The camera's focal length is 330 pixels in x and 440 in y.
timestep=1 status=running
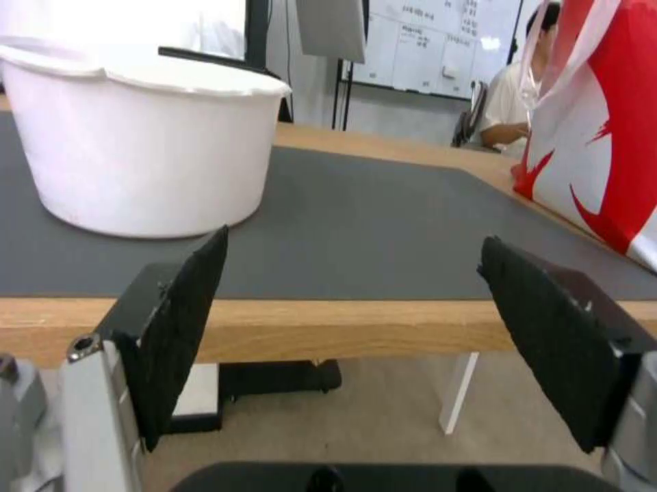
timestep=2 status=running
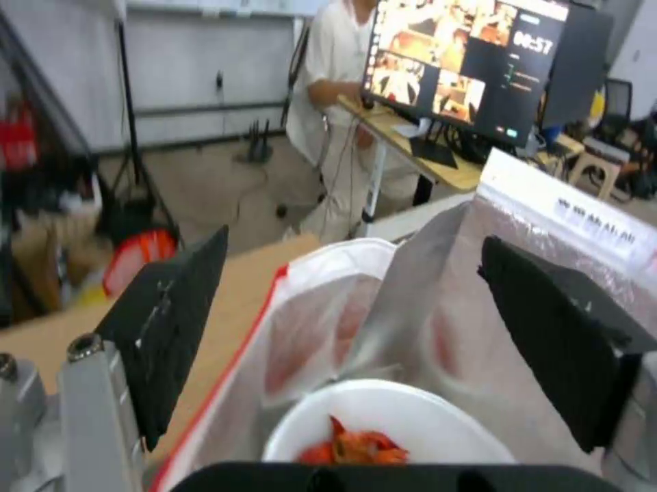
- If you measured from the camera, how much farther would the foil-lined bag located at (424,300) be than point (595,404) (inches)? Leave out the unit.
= 8.8
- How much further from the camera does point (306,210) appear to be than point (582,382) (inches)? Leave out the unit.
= 91.7
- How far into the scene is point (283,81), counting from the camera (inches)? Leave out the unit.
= 121.0
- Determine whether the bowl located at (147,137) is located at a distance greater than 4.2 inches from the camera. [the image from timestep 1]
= Yes.
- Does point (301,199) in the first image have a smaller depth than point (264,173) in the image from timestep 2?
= Yes.
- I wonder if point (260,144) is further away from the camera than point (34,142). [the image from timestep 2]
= Yes.
